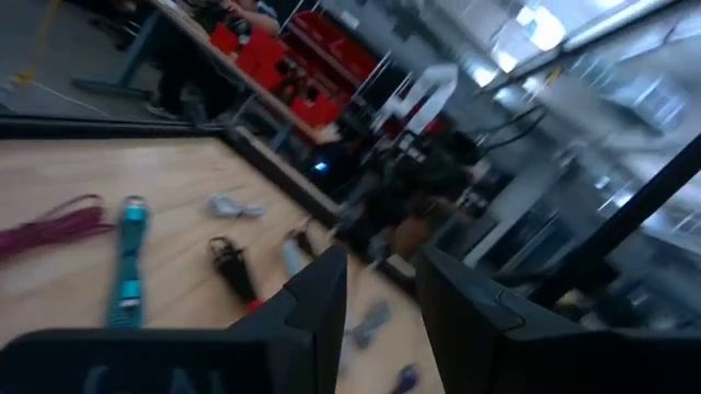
The side offset from the fingertips to the maroon at <55, 230> works out to 9.8 in left.
Along where the gripper points, the separation between its tips and the maroon at <55, 230> is 6.2 in.
